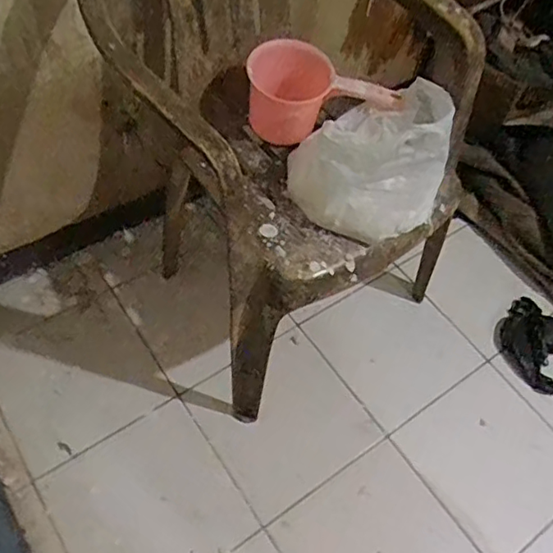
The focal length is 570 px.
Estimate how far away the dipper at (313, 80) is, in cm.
93.8
